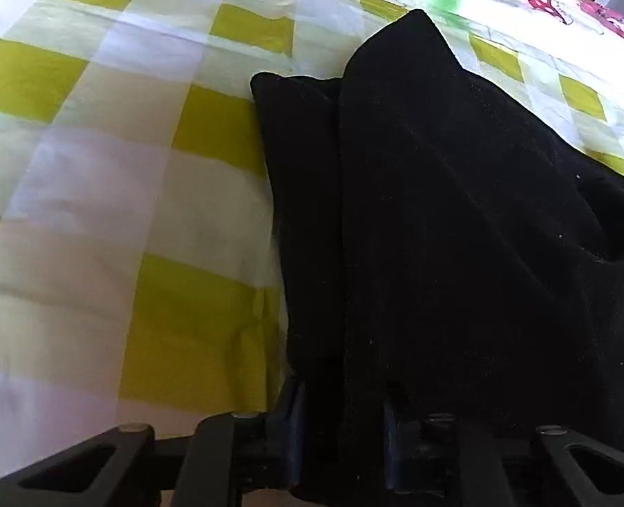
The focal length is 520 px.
closer to camera (the spot at (145, 89) vs the spot at (78, 291)) ... the spot at (78, 291)
the spot at (227, 23) distance to camera ... 30.3 cm
estimated depth of the spot at (171, 63) ... 25.6 cm
viewer distance to the spot at (170, 130) ... 22.2 cm
measured distance the spot at (171, 63) to the spot at (145, 89) ... 3.1 cm
the spot at (159, 371) distance to camera ... 15.3 cm
